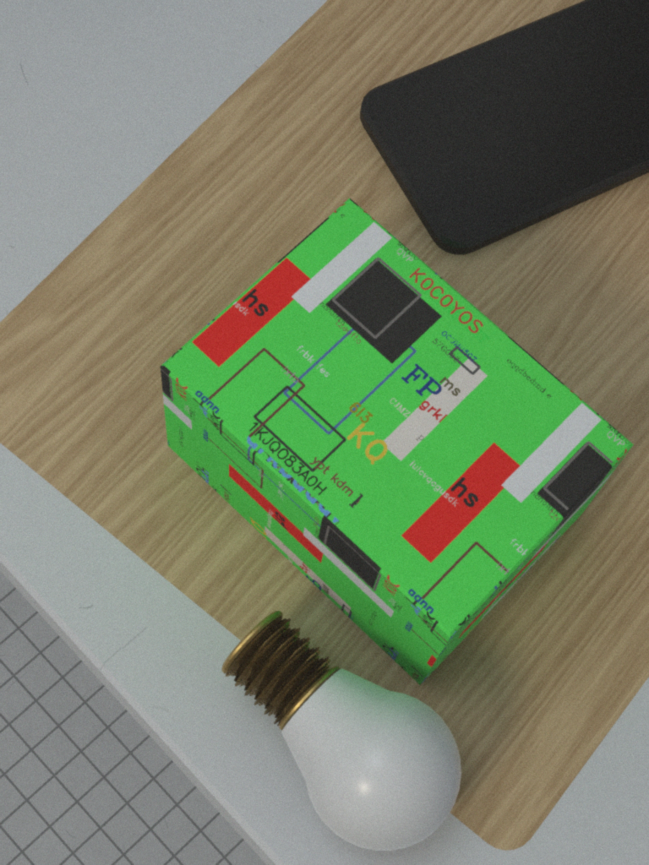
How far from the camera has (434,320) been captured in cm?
43.2

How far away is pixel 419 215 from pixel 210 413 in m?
0.139

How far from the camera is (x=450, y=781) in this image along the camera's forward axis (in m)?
0.414

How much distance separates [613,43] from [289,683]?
0.274 meters

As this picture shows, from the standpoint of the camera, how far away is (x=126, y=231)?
51.0cm

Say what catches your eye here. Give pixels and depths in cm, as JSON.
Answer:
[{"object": "bulb", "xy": [351, 740], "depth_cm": 41.0}]

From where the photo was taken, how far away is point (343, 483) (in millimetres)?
411

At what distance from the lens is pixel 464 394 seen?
424mm

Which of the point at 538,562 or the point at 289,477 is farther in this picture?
the point at 538,562

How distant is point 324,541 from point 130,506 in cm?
8.1

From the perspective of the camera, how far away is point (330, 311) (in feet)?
1.412

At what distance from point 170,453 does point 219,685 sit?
7.9cm

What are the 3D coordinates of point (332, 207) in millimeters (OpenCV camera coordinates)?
(3, -80, 519)

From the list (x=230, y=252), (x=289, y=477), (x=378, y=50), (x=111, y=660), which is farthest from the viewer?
(x=378, y=50)

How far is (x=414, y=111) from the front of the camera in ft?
1.726

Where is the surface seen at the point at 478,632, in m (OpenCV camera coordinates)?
(0.049, 0.064, 0.467)

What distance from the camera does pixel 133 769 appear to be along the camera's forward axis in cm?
111.0

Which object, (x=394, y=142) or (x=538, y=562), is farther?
(x=394, y=142)
